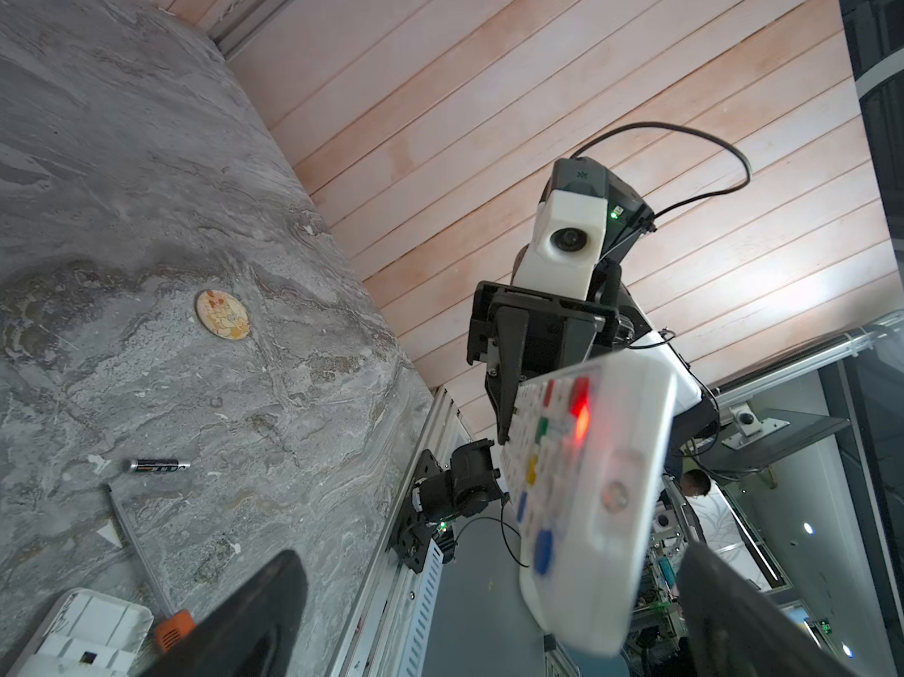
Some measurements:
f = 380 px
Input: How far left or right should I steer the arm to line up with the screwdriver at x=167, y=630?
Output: Roughly 22.1 centimetres left.
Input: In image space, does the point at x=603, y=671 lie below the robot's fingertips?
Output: Yes.
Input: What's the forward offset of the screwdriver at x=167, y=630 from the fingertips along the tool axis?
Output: The screwdriver at x=167, y=630: 9.5 centimetres.
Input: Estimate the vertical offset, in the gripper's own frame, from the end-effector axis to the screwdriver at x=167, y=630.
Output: You'd move 19.3 centimetres down.
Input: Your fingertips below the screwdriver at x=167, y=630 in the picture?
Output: No.
